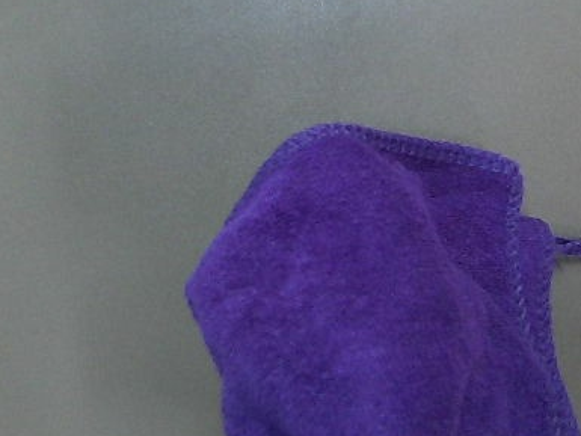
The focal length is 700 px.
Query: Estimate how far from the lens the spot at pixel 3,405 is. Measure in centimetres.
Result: Depth: 24.7 centimetres.
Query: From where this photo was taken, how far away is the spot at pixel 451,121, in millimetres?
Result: Around 249 millimetres.
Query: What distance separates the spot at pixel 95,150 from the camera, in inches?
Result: Maybe 10.0 inches.
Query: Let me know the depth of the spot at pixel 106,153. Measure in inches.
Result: Roughly 10.0 inches from the viewpoint.
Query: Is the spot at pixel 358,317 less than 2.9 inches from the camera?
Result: no
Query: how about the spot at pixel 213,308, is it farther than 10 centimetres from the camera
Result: yes
